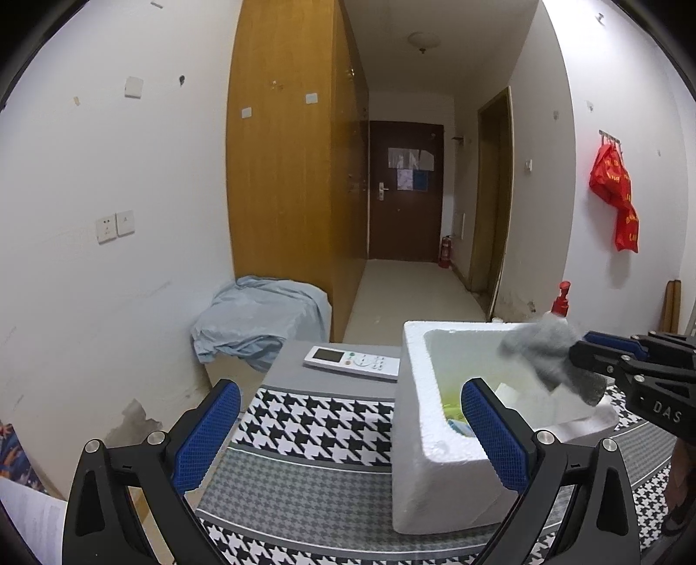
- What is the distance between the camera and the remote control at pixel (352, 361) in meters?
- 0.454m.
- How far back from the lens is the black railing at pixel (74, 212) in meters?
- Black railing not visible.
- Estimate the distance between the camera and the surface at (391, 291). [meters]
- 2.778m.
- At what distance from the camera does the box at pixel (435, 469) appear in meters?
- 0.127m.
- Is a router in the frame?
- No.
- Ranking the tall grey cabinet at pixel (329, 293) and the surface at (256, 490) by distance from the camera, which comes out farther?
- Not visible.
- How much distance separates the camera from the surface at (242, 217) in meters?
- 1.325m.
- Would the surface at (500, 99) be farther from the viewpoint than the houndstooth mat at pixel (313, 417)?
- Yes.
